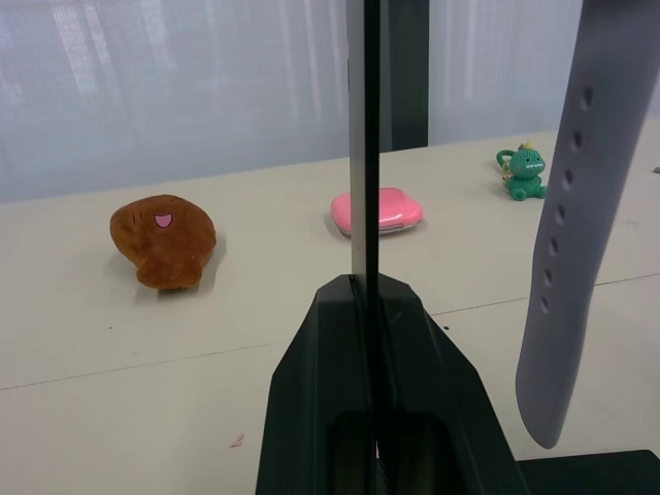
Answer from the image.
(1) Distance between pixel (177, 481) and the holed strap at (571, 205) please
Options: 126 mm | 179 mm
Solution: 179 mm
(2) please estimate depth for pixel (527, 408)
Options: 97 mm | 232 mm | 150 mm
Solution: 97 mm
(3) Find the difference in distance from the camera, pixel (159, 371) versus the holed strap at (571, 205).
Options: 431 mm | 263 mm | 705 mm | 161 mm
Solution: 161 mm
(4) Quick one: depth of pixel (559, 249)?
Options: 55 mm | 77 mm | 39 mm
Solution: 77 mm
(5) Where along the depth axis is pixel (573, 298), counting from the camera?
Options: 148 mm | 78 mm
Solution: 78 mm
